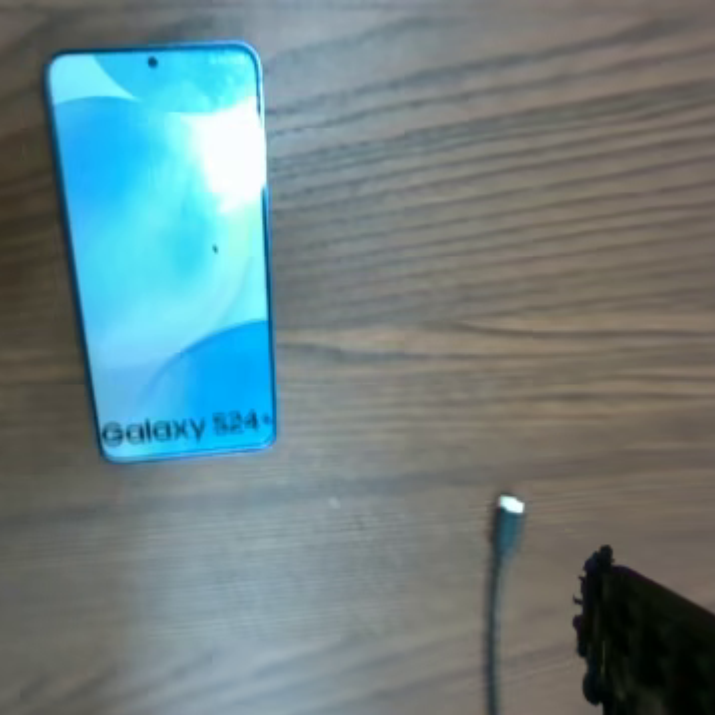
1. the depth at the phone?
Approx. 24.4 cm
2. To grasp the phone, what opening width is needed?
Approx. 7.4 cm
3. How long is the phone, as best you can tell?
Approx. 15.5 cm
